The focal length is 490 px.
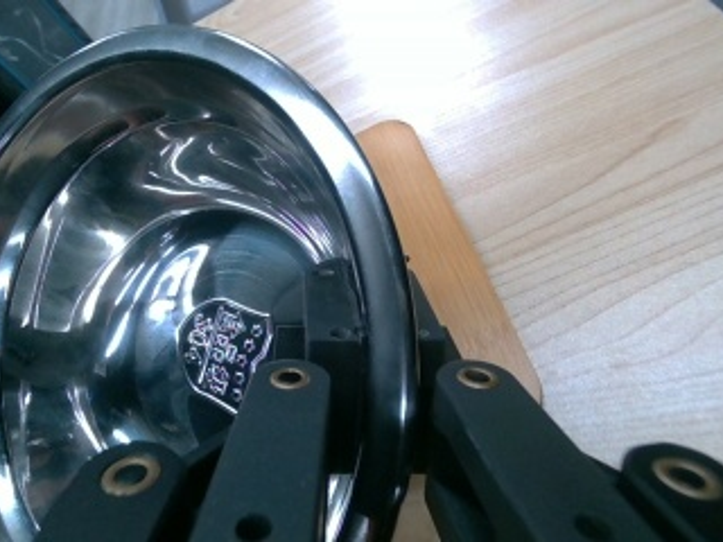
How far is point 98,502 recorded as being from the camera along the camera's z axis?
0.164 feet

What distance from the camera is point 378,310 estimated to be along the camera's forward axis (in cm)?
7.9

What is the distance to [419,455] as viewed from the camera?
0.079 meters

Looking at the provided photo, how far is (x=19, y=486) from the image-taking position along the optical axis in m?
0.138

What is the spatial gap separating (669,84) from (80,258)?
217 millimetres

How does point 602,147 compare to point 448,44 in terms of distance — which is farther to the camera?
point 448,44

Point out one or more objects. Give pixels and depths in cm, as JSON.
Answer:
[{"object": "tan mat", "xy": [453, 258], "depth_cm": 17.3}, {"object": "steel bowl", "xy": [118, 204], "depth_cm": 16.3}]

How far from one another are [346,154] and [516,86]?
0.489 ft

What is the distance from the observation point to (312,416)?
0.062 meters

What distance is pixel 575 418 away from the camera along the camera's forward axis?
0.140 m

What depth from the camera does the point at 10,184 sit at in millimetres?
145

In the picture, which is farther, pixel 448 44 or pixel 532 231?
pixel 448 44

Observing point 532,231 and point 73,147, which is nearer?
point 73,147

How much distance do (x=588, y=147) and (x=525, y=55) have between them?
0.194 feet

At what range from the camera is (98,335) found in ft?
0.544

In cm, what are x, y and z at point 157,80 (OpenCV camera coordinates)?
(-5.0, -4.7, 11.6)

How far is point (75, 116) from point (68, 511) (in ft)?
0.404

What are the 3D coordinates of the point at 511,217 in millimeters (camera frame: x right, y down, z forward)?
(52, -19, 178)
